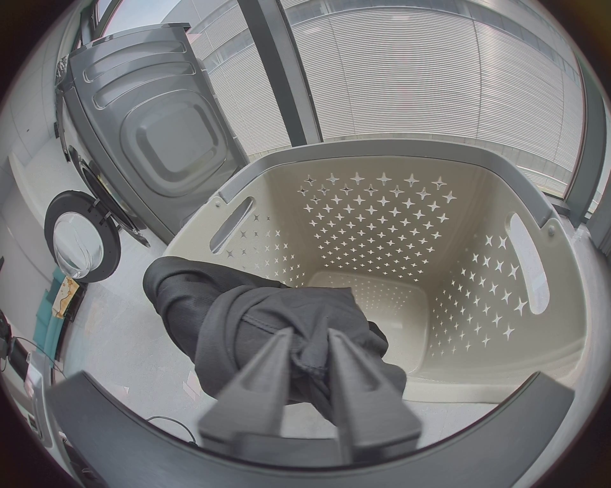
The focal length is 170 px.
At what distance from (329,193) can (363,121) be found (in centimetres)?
51.3

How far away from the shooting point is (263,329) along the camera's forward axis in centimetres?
8.9

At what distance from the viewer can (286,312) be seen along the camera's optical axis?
96mm

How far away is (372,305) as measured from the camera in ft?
1.267

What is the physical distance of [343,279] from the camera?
17.61 inches

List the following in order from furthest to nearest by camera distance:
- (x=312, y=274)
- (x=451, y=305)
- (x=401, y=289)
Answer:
(x=312, y=274)
(x=401, y=289)
(x=451, y=305)

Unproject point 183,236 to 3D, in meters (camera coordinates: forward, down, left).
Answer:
(0.169, -0.008, 0.144)

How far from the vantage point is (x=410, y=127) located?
0.496m

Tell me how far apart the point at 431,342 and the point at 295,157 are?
45.9 cm

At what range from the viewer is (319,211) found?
0.325m

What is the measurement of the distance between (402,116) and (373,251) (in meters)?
0.559

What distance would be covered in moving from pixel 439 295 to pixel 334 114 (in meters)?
0.715

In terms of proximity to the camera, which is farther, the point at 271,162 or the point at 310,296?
the point at 271,162

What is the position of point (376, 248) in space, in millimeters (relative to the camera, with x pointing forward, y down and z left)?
(338, 13, -153)

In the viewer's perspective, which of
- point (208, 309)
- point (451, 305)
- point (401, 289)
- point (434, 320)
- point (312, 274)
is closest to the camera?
point (208, 309)

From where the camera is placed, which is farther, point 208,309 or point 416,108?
point 416,108

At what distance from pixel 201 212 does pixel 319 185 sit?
192 millimetres

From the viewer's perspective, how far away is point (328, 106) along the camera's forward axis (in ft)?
1.777

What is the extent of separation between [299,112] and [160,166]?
45.9cm

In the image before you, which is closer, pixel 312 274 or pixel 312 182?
pixel 312 182

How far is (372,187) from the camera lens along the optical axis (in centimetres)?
24.4

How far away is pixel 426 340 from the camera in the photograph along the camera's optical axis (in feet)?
0.957

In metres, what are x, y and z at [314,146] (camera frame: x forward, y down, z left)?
(0.230, -0.147, -0.014)
